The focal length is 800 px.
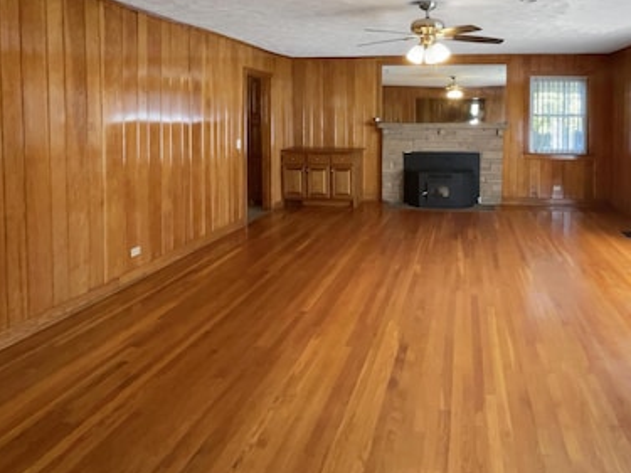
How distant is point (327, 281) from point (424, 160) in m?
6.35

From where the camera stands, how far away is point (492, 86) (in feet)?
49.1

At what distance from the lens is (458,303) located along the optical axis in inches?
231

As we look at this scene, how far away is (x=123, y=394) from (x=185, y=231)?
4.23m

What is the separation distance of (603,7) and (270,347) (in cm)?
448

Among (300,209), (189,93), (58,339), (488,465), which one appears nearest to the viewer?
(488,465)

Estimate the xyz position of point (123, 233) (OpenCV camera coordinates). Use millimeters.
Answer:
(-1568, -21, 6661)

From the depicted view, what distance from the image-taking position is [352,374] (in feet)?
14.0

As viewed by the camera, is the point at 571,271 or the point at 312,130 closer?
the point at 571,271

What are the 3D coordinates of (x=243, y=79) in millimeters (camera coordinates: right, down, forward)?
(-899, -1947, 10250)

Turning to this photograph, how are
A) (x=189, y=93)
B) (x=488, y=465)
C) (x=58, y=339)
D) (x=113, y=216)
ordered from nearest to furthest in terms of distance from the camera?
(x=488, y=465), (x=58, y=339), (x=113, y=216), (x=189, y=93)

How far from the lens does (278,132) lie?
1239 cm

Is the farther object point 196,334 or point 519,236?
point 519,236

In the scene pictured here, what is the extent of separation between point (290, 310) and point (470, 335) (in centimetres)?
135

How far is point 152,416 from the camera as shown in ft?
12.1

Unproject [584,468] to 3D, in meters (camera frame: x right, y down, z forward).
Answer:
(1.05, 0.90, 3.04)

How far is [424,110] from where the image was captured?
1613 centimetres

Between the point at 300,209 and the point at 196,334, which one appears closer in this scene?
the point at 196,334

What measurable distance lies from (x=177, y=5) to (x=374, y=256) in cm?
292

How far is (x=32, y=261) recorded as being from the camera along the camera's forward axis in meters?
5.28

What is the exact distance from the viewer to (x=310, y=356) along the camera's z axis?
460 cm

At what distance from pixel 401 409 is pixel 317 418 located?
1.34 ft

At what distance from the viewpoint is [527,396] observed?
3.89m
